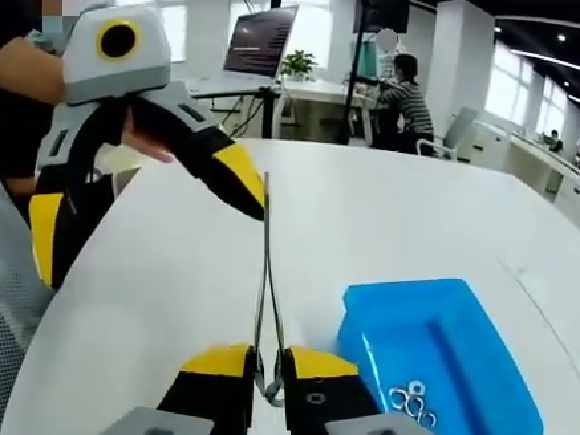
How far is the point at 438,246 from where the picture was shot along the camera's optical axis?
1.154ft

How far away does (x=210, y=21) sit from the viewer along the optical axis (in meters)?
3.356

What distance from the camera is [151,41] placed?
0.453 ft

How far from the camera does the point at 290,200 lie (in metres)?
0.408

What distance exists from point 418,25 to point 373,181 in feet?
15.285

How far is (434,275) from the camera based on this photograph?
0.297 m

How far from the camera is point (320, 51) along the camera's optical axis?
3.720 meters

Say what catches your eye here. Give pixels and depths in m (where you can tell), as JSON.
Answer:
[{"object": "metal tweezers", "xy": [267, 268]}, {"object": "blue container", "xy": [443, 354], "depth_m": 0.200}]

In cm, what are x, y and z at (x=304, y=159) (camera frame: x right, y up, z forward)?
(3.0, 11.8, 56.5)

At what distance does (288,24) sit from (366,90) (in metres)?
1.538

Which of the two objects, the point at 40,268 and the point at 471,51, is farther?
the point at 471,51

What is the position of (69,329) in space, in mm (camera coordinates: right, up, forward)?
(-186, -96, 170)

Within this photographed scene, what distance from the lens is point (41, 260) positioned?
0.279 feet

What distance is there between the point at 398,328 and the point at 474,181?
614 mm

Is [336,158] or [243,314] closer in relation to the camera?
[243,314]

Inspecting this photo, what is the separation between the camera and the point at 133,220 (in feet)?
1.041

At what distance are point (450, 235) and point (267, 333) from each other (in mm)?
318

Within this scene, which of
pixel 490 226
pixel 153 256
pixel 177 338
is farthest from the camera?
pixel 490 226
